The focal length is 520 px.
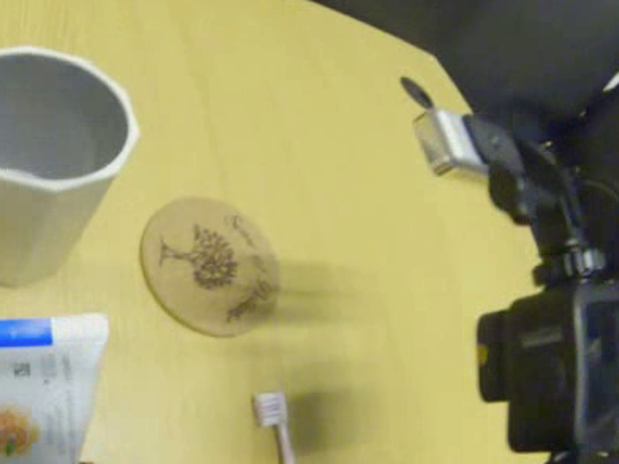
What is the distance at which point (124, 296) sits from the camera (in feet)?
0.917

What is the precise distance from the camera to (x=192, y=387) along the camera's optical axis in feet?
0.912

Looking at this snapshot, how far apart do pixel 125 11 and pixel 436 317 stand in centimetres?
43.6

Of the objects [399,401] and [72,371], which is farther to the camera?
[399,401]

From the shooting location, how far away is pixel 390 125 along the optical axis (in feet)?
1.936

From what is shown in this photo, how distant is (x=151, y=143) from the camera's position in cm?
35.8

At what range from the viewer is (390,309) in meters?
0.418

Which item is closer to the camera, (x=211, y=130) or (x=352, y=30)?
(x=211, y=130)

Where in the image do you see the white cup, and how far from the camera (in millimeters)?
(32, 157), 256 millimeters

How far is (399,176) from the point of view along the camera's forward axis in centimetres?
53.7

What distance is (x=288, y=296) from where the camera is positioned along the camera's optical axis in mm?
357

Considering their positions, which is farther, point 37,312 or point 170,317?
point 170,317

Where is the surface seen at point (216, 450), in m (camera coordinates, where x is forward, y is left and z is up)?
(0.268, 0.043, -0.141)

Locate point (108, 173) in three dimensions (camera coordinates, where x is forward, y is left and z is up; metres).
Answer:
(0.189, 0.079, 0.027)

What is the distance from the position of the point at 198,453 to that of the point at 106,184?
179 millimetres

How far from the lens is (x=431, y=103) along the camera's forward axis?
712 mm

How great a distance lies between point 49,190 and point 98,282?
0.388 feet

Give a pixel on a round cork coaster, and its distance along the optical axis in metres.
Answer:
[209,265], 0.324 metres

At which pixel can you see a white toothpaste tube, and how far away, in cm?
(24, 406), 8.7 cm

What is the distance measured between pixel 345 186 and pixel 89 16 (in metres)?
0.295
